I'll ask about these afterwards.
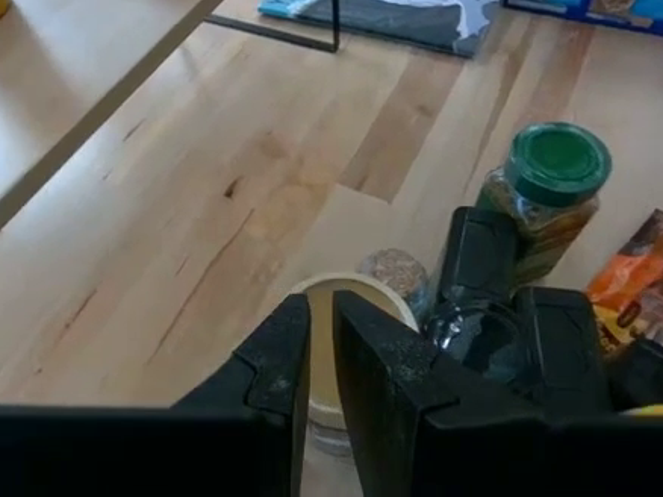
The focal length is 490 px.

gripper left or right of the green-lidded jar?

left

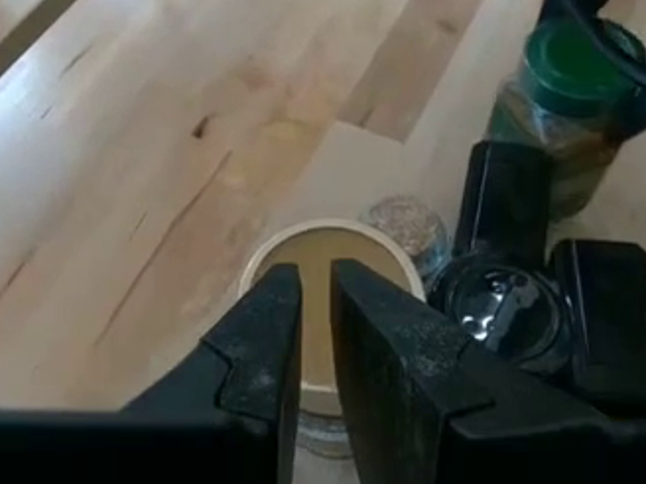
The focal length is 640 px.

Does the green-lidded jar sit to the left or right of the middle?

right

